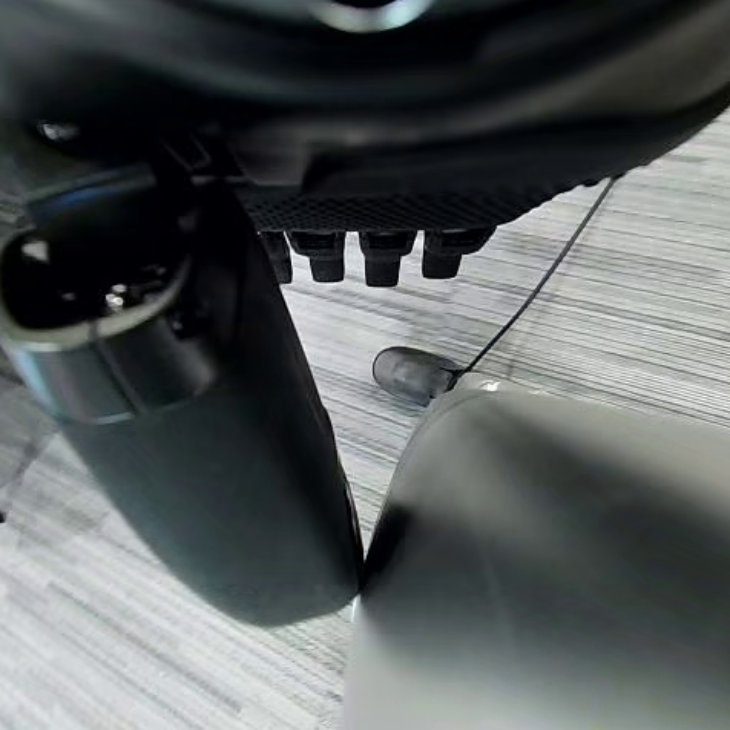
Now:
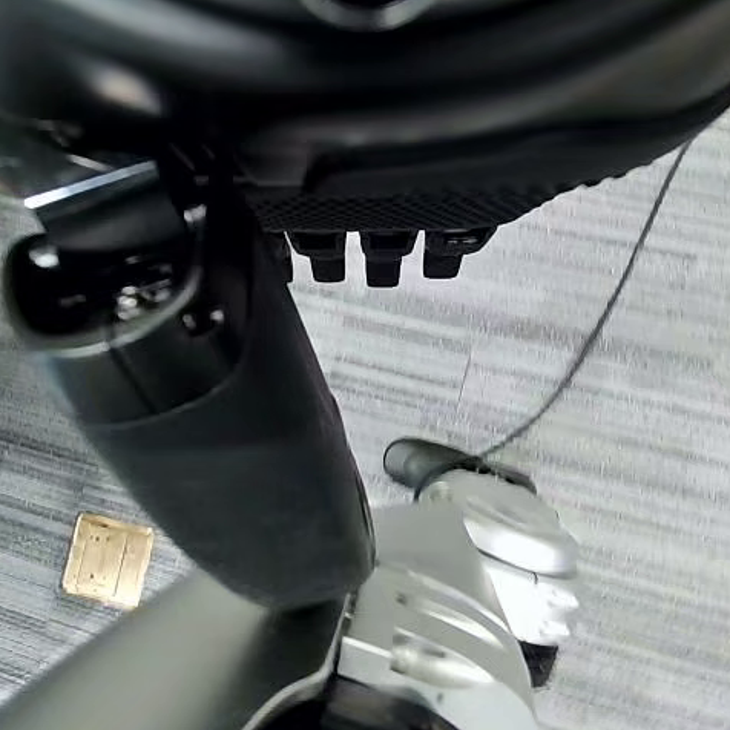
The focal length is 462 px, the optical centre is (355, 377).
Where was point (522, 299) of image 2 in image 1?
hidden
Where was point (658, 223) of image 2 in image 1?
hidden
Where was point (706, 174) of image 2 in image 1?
hidden
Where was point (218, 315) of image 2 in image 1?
on the gripper
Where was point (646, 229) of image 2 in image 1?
hidden
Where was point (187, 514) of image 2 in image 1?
on the gripper
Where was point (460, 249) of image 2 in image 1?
on the gripper
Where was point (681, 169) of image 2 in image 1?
hidden
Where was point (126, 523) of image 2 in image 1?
hidden
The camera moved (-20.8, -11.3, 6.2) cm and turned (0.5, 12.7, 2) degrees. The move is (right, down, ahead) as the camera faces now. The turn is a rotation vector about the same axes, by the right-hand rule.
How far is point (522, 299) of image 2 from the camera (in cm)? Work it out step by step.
Match in image 1: hidden, so can't triangulate
Depth by eye ≈ 60.7 cm
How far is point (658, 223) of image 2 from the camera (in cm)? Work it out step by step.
Match in image 1: hidden, so can't triangulate
Depth by eye ≈ 59.5 cm
